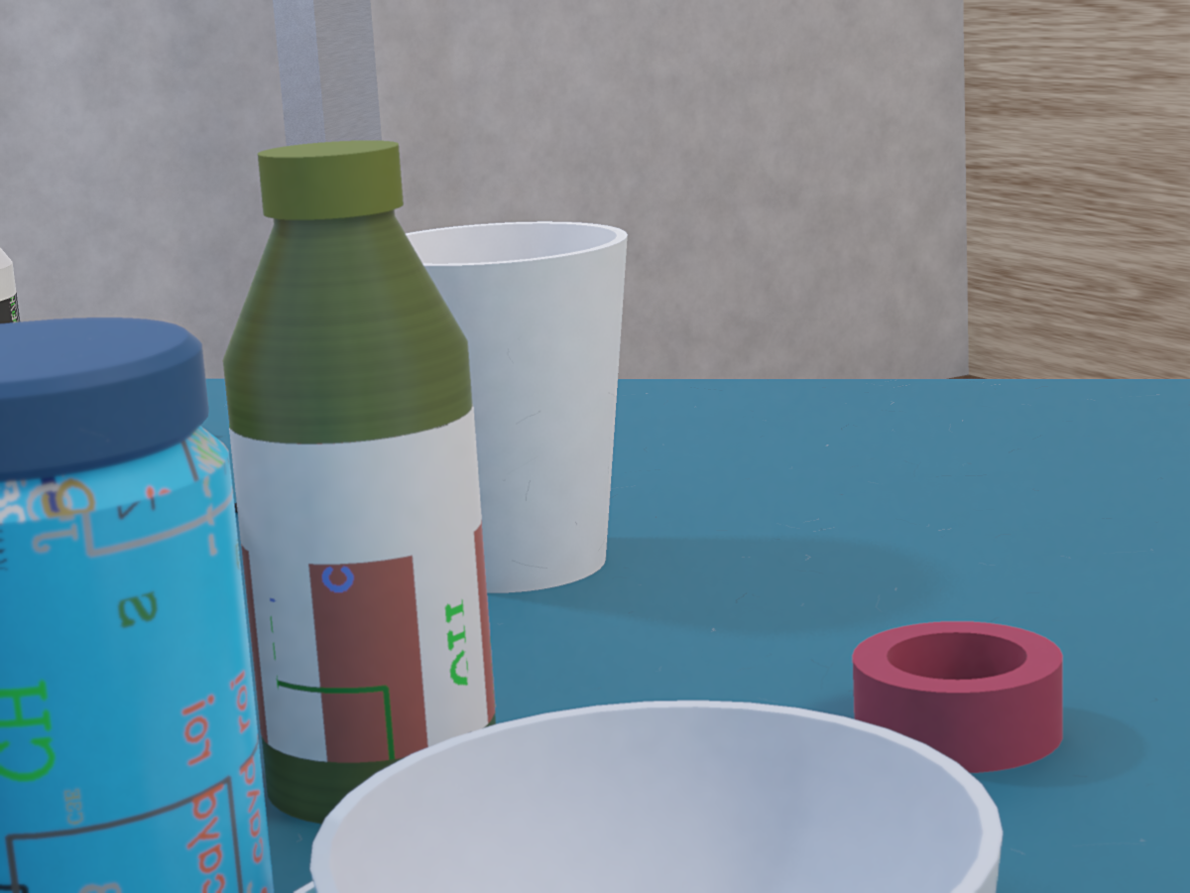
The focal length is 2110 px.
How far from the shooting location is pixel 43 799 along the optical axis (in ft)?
1.048

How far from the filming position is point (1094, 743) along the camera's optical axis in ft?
1.575

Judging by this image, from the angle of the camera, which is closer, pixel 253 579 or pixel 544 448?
pixel 253 579

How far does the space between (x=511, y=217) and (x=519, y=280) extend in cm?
275.0

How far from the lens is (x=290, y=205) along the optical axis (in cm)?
44.0

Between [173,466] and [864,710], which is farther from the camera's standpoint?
[864,710]

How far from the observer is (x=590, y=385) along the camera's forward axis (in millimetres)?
604

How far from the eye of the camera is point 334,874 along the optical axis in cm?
34.2

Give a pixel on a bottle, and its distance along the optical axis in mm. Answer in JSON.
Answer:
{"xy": [354, 484], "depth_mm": 440}

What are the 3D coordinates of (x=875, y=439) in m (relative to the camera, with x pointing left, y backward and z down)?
(-0.101, -0.763, -0.003)

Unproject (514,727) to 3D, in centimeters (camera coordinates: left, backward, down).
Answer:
(1.5, -39.1, 5.2)

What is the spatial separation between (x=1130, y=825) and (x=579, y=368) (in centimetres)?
22.2

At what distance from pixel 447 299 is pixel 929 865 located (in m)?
0.266

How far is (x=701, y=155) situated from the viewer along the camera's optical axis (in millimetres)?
3462

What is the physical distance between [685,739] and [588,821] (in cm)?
2.4

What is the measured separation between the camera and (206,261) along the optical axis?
10.100 feet

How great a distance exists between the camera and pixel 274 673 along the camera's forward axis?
1.506 ft
